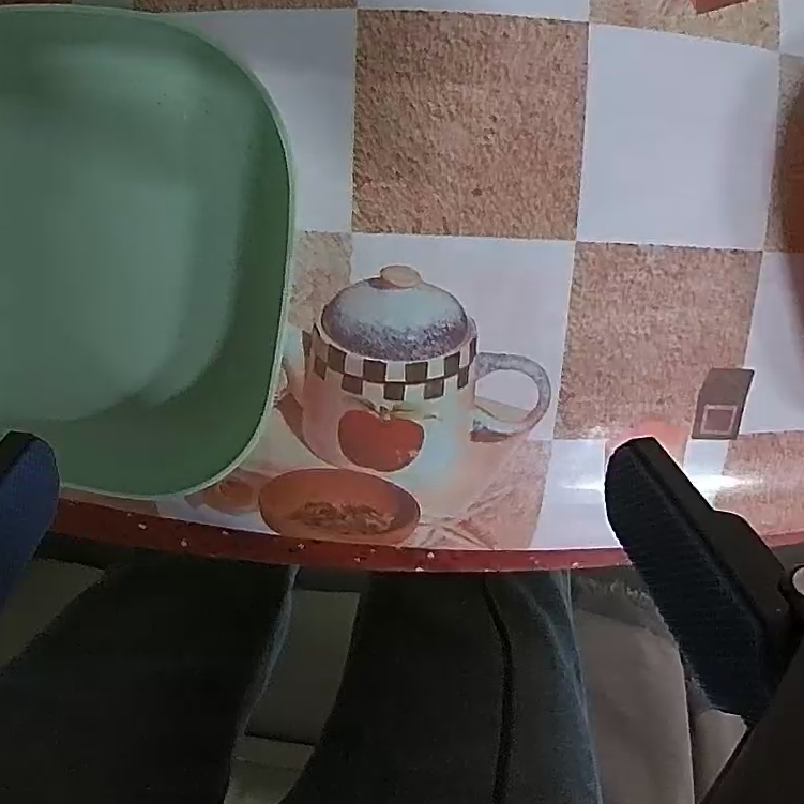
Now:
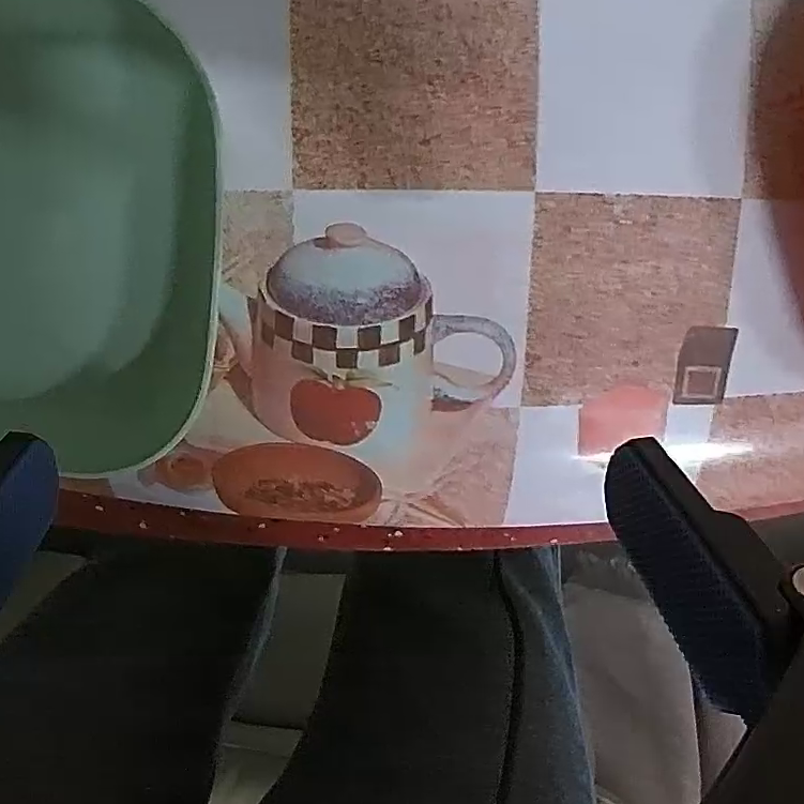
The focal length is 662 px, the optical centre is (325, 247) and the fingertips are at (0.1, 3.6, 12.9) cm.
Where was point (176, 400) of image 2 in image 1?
[234, 428]
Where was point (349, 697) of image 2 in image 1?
[363, 706]
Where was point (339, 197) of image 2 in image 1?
[395, 241]
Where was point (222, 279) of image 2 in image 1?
[285, 315]
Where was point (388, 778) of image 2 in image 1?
[399, 783]
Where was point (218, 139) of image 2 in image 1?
[285, 183]
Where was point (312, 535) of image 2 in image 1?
[349, 556]
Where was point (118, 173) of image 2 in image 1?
[179, 209]
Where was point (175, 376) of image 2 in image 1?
[232, 405]
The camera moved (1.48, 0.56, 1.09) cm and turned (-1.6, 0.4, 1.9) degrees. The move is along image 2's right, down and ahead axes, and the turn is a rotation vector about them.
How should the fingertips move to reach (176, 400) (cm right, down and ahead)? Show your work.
Match in image 1: (234, 428)
Lens distortion: small
Corrected for the turn = (234, 428) rotated by (1.6, -0.4, -1.9) degrees = (236, 411)
Shift in x = 236 - 176 = 60 px
Pixels from centre = 236 - 325 = -89 px
Depth = (focal length * move right - pixels from centre * move ahead) / shift = (662 * 1.48 - (-89) * 1.09) / 60 = (979.76 - (-97.01)) / 60 = 1076.77 / 60 = 17.9 cm
Right of the camera ~ -4.2 cm
Down from the camera ~ 4.3 cm
Offset = (right, down, depth) - fingertips = (-4.2, 4.3, 17.9) - (0.1, 3.6, 12.9) = (-4.3, 0.7, 5.0) cm
Is that point where the fingertips would close? no
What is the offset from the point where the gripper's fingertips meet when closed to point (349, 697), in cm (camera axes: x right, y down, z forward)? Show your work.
Match in image 1: (363, 706)
Lens distortion: too large to triangulate
Depth by eye ~ 27.3 cm
Right of the camera ~ 1.2 cm
Down from the camera ~ 22.3 cm
Offset = (right, down, depth) - fingertips = (1.2, 22.3, 27.3) - (0.1, 3.6, 12.9) = (1.1, 18.7, 14.4) cm
Is that point where the fingertips would close? no
